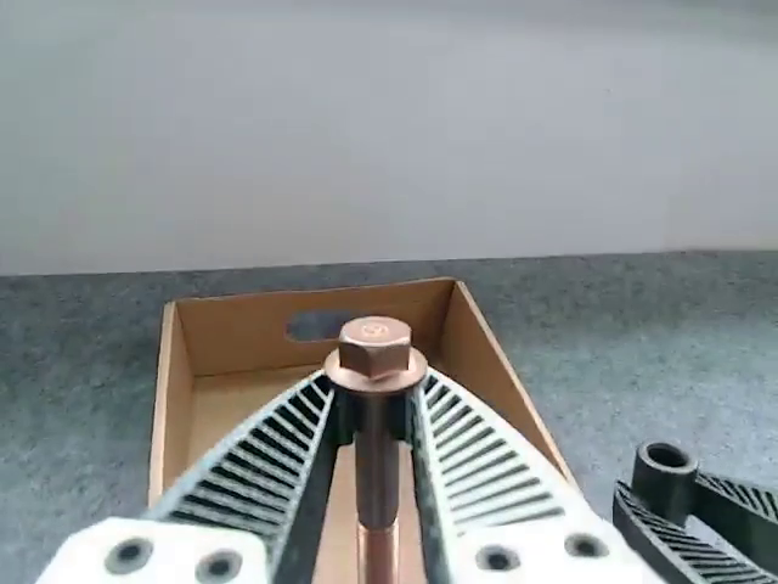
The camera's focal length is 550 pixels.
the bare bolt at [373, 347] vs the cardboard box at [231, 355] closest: The bare bolt.
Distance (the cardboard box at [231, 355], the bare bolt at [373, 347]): 10 inches.
